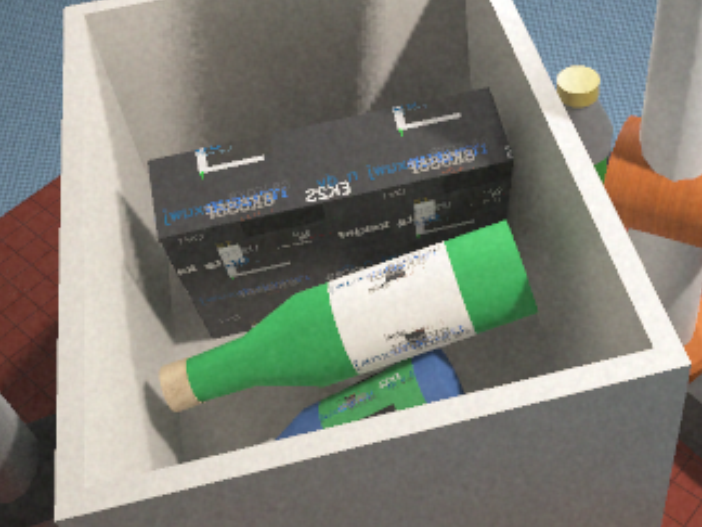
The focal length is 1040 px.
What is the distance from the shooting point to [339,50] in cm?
79.3

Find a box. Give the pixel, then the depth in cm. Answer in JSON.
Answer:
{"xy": [326, 202], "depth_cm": 65.9}

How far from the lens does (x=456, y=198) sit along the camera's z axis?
27.14 inches

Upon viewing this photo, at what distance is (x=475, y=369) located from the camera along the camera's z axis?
758mm

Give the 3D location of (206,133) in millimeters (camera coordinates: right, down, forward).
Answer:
(-114, -104, 832)

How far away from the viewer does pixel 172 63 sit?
0.777 m

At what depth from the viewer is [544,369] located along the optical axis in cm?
75.0

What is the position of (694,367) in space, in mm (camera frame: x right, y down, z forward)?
(235, 71, 698)

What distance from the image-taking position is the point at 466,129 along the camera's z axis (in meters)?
0.672

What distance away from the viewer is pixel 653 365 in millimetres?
488

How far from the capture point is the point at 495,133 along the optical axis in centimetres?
66.9

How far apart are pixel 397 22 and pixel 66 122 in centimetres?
26.4
